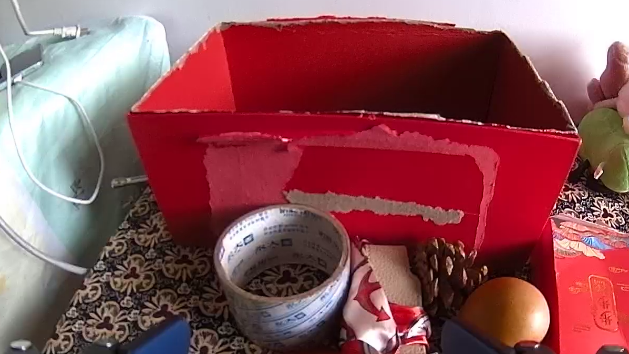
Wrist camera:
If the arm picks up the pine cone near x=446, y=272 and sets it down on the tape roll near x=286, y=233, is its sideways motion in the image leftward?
yes
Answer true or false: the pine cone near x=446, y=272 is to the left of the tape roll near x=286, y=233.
false
